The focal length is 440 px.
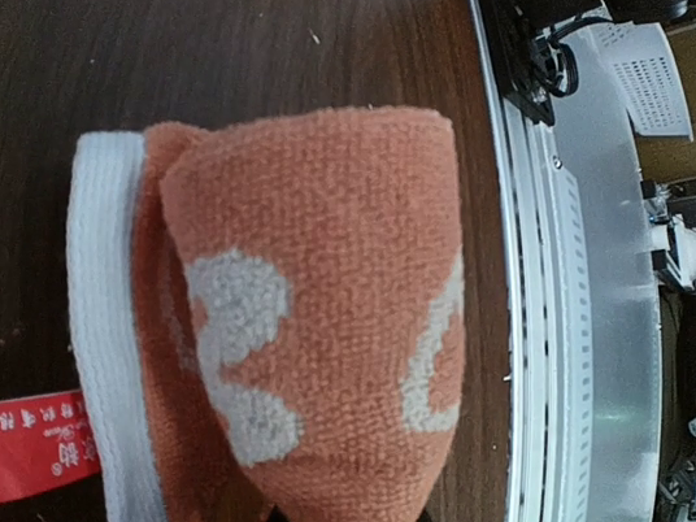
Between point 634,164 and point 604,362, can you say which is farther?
point 634,164

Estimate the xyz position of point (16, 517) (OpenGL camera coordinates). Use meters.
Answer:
(-0.067, -0.051, -0.060)

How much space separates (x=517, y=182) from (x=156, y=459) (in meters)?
0.221

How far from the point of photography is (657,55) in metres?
0.438

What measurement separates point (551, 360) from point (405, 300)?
206 mm

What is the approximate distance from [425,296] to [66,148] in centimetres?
8.1

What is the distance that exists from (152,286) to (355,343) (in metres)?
0.039

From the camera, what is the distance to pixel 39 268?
0.243 feet

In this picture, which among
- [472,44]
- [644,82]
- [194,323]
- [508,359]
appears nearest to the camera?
[194,323]

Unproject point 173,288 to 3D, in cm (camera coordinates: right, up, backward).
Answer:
(-3.2, -0.5, -7.6)

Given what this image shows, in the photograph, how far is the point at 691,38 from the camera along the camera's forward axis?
1795 mm

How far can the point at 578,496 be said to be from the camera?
245mm

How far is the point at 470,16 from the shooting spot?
23.3 centimetres

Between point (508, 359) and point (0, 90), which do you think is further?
point (508, 359)

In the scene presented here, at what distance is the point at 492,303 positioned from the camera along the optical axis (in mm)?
190

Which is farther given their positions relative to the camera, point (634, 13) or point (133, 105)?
point (634, 13)

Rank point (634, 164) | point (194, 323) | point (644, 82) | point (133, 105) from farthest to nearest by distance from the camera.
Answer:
point (634, 164), point (644, 82), point (133, 105), point (194, 323)

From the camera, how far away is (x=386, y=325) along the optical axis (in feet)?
0.204

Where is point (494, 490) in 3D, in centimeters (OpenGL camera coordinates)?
(6.8, -10.5, -17.4)

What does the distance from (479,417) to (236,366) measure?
0.141 m

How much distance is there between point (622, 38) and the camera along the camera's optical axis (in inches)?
17.32

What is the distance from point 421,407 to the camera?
66mm

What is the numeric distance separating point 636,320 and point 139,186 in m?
0.517
